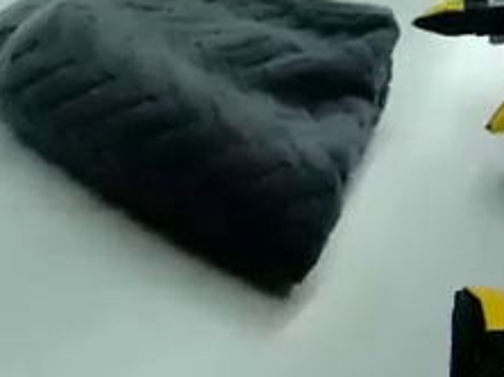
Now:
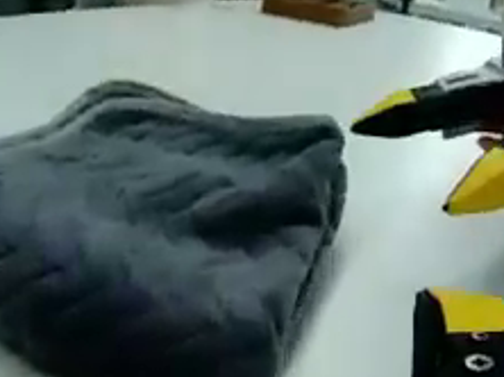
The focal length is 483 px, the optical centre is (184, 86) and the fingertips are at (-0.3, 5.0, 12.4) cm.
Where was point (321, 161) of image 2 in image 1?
[380, 47]
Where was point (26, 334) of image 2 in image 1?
[114, 159]
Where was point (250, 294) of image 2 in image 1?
[320, 146]
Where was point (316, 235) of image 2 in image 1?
[371, 109]
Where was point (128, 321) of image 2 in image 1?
[215, 155]
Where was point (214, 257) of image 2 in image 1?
[283, 112]
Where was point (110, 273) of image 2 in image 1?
[201, 110]
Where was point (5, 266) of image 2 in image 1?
[102, 93]
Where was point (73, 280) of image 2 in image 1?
[167, 110]
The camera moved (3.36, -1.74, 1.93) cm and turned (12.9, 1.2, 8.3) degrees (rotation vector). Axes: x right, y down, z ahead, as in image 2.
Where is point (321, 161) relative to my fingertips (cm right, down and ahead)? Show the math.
Match in image 1: (380, 47)
Lens distortion: too large to triangulate
Estimated depth ≈ 23.2 cm
Right of the camera ≈ 6.8 cm
Down from the camera ≈ 3.8 cm
Offset = (right, down, depth) − fingertips = (6.8, 3.8, 23.2) − (-0.3, 5.0, 12.4) = (7.1, -1.2, 10.8) cm
Between the fingers? no
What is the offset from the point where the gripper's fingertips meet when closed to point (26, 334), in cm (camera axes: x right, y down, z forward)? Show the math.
Match in image 1: (114, 159)
Lens distortion: too large to triangulate
Estimated depth ≈ 15.8 cm
Right of the camera ≈ -6.0 cm
Down from the camera ≈ 9.4 cm
Offset = (right, down, depth) − fingertips = (-6.0, 9.4, 15.8) − (-0.3, 5.0, 12.4) = (-5.7, 4.4, 3.4) cm
Between the fingers? no
